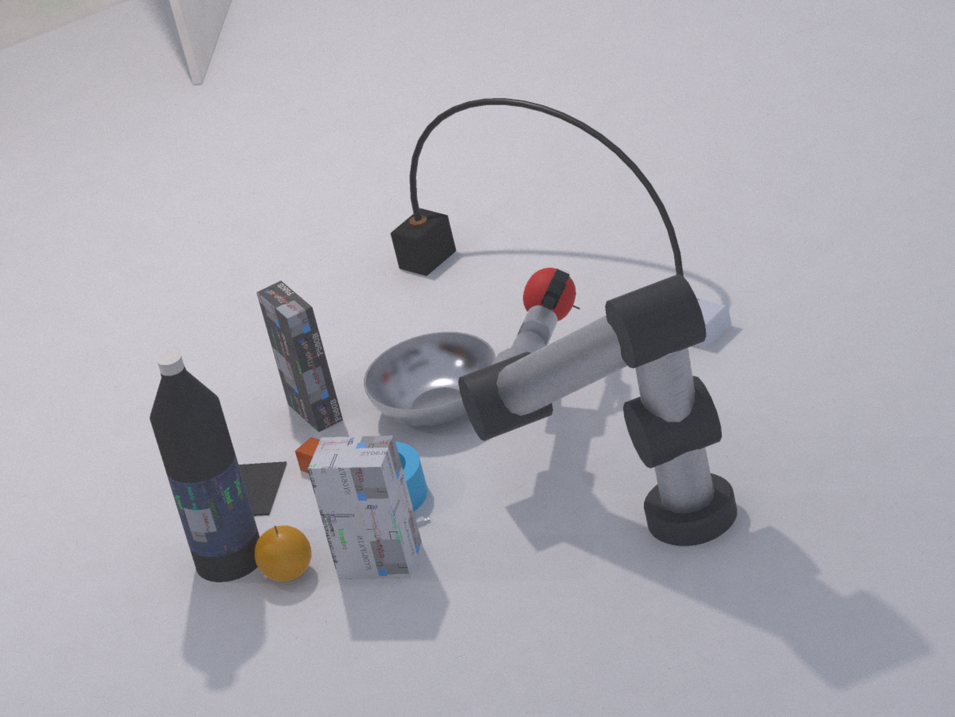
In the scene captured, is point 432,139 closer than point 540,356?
No

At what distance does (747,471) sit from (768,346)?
10.49 inches

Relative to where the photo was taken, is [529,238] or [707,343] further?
[529,238]

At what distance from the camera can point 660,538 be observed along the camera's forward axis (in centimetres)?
428.8

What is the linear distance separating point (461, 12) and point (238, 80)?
14.25 inches

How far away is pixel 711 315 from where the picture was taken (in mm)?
4618

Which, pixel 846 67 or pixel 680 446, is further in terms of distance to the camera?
pixel 846 67

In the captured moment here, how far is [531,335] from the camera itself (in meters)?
4.485

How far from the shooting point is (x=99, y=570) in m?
4.481

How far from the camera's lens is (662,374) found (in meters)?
4.148

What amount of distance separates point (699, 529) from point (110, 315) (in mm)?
1097

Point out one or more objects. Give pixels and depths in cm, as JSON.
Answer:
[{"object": "box", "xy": [299, 355], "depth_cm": 457.1}, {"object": "bowl", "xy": [425, 377], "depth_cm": 467.3}]

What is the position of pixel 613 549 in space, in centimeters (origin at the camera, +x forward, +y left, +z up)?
(430.2, -16.5, -23.1)

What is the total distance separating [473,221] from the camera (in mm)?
4994

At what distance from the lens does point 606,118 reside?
202.99 inches

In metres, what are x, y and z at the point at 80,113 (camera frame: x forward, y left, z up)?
(5.491, 0.614, 0.379)

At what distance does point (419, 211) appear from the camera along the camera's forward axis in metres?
4.890

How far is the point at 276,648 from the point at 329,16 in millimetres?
1588
